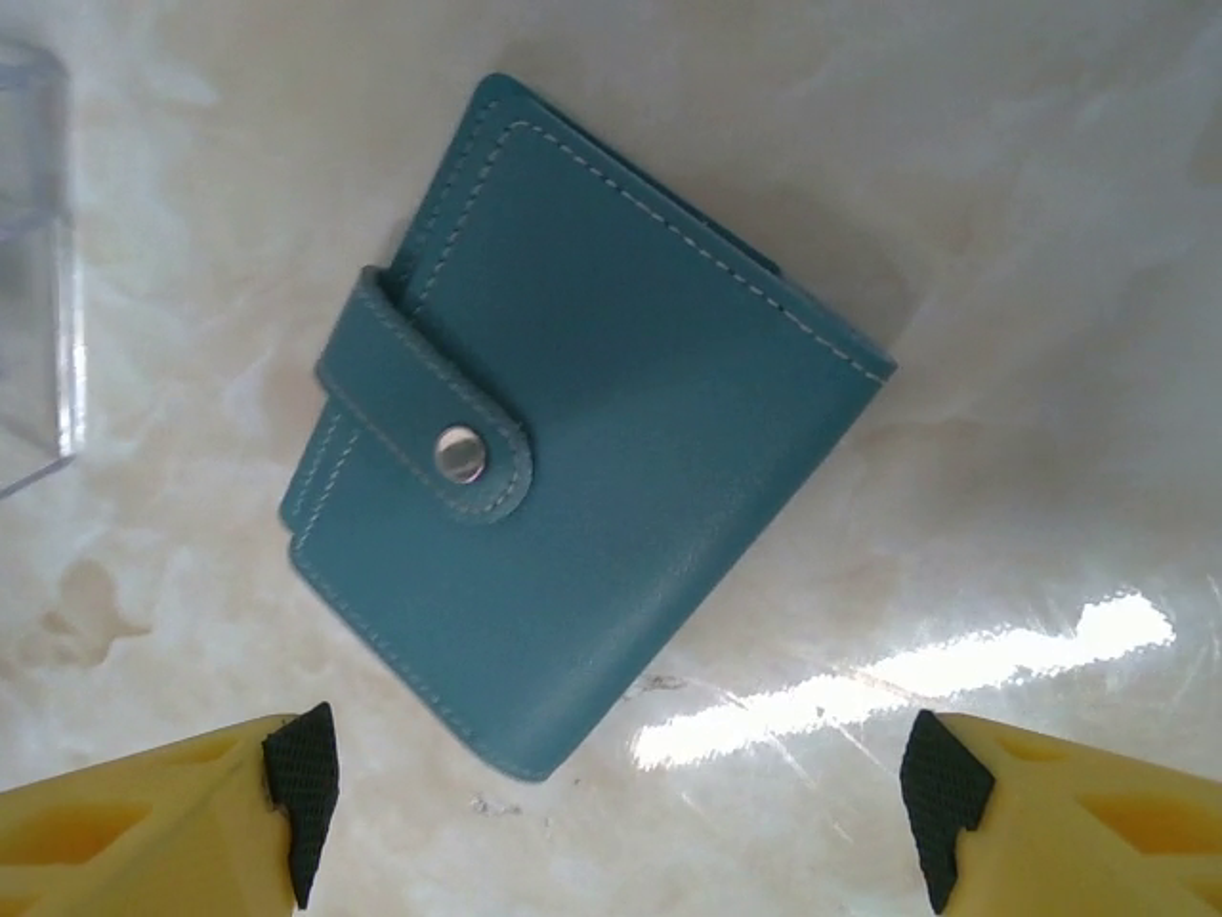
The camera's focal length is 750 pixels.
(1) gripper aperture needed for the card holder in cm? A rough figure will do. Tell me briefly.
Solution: Side to side, the width of the card holder is about 8 cm.
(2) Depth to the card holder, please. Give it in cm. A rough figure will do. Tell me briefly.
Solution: The z-distance from the camera to the card holder is 12 cm.
